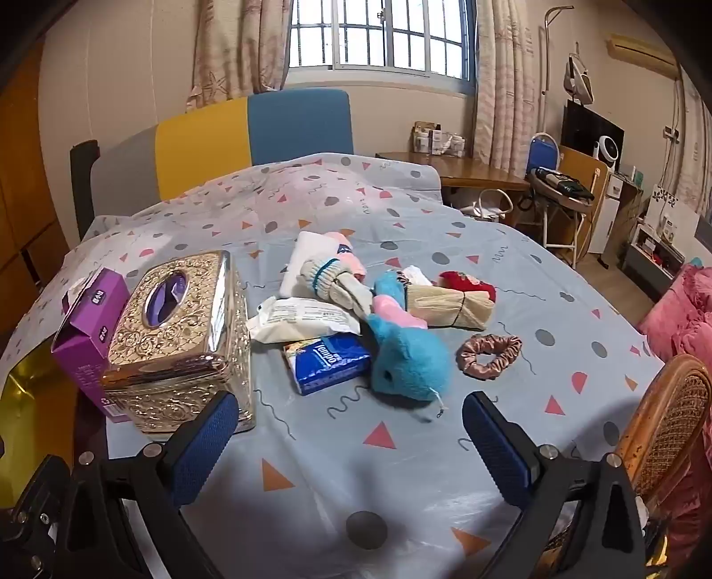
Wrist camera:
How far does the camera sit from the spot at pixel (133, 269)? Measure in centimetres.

I'd estimate 44.9 centimetres.

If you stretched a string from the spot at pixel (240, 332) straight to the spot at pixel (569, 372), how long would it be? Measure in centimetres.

About 36.9 centimetres.

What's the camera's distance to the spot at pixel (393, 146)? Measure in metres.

It's 1.205 metres away.

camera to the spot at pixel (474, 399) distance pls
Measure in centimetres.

Depth: 9.5 centimetres.

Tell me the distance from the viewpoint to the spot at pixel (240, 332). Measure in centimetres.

Approximately 23.1 centimetres.

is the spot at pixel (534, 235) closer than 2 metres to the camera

yes

